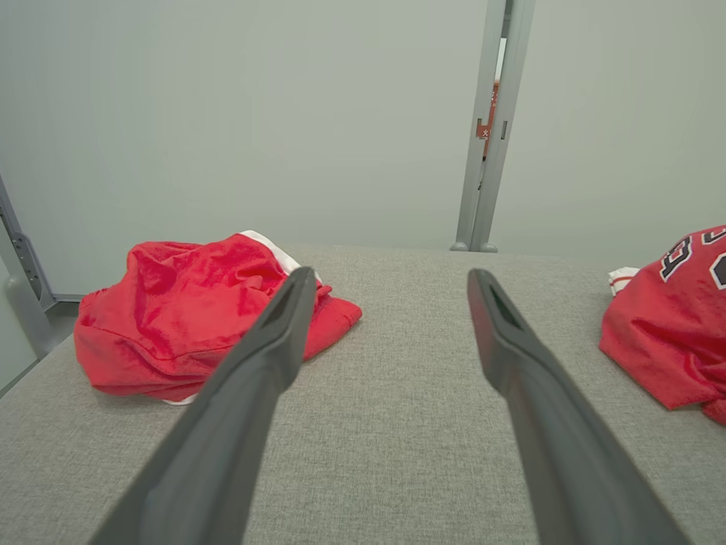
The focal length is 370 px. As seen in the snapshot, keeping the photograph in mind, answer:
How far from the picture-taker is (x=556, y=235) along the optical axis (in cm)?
78.2

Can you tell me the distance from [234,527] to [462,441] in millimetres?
202

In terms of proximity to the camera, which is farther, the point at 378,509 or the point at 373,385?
the point at 373,385

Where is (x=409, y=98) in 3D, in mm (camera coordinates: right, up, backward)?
(86, 322, -668)

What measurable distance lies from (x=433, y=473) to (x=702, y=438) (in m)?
0.185

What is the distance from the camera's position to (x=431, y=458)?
0.226 metres

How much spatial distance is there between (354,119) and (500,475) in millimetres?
634

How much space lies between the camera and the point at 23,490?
0.213m

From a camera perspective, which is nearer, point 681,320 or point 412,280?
point 681,320

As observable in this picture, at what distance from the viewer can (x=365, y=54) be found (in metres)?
0.635

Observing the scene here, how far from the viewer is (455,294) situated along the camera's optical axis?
1.239 ft

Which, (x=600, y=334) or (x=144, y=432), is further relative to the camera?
(x=600, y=334)

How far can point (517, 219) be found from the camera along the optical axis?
770 millimetres

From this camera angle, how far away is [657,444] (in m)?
0.227

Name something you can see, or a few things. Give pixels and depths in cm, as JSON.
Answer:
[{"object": "jersey", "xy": [224, 303], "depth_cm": 30.3}]

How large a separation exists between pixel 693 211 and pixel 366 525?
3.051 ft

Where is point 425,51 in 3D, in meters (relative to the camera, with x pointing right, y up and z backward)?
(0.110, 0.390, -0.628)

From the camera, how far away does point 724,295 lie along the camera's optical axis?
0.807 ft
